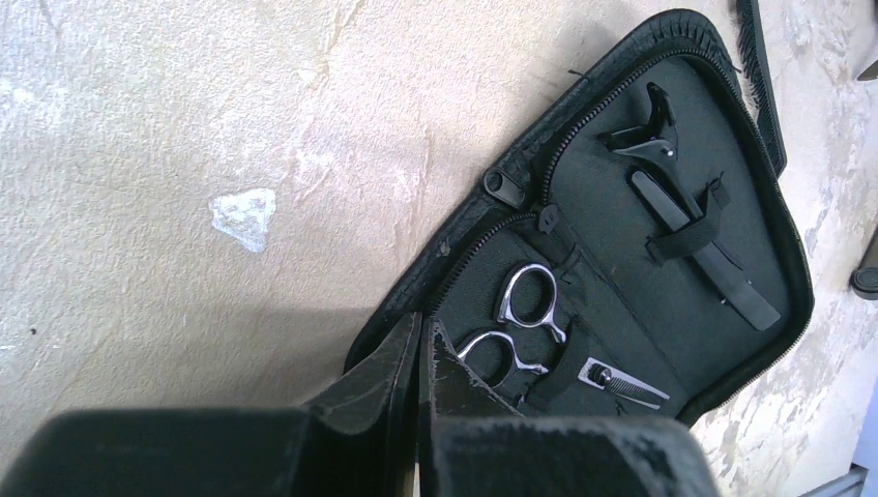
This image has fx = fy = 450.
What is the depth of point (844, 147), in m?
0.355
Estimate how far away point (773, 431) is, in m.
0.386
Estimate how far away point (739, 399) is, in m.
0.329
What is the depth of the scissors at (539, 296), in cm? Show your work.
Actual span: about 2.4 cm
Opposite edges: (529, 328), (549, 270)
Span in pixels = sqrt((549 - 529)^2 + (328 - 270)^2) = 61 px
Distance = focal length * actual span / span in pixels = 450 * 2.4 / 61 = 17.7 cm
